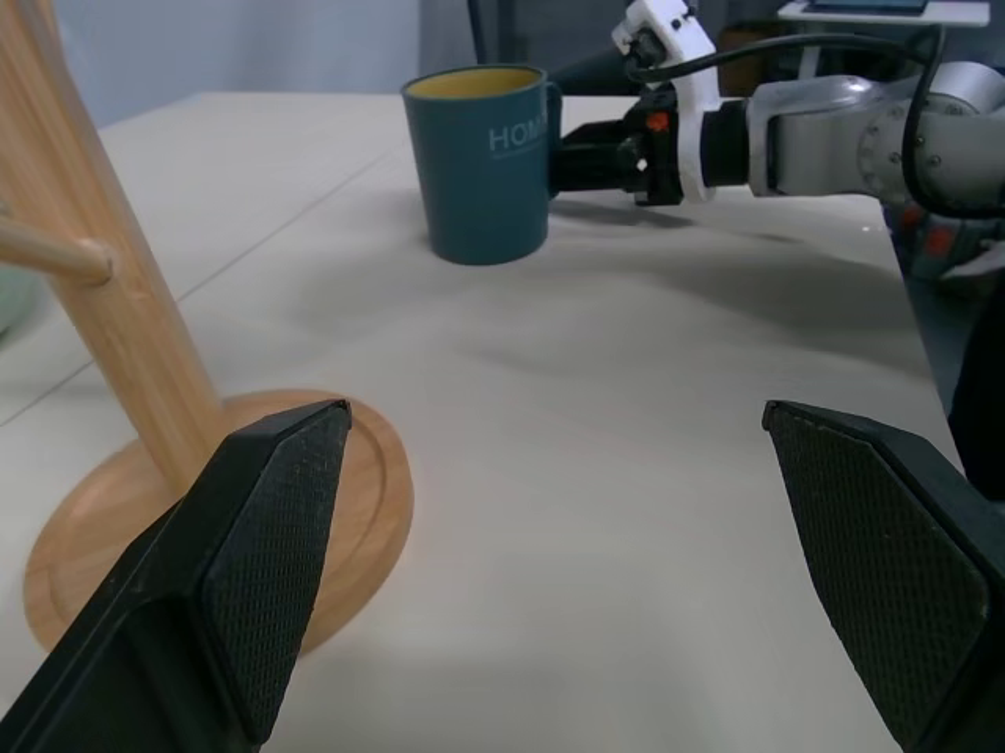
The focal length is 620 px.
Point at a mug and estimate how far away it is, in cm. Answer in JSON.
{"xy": [482, 121], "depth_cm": 31.2}
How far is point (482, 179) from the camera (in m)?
0.332
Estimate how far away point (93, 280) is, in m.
0.148
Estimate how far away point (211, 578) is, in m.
0.060
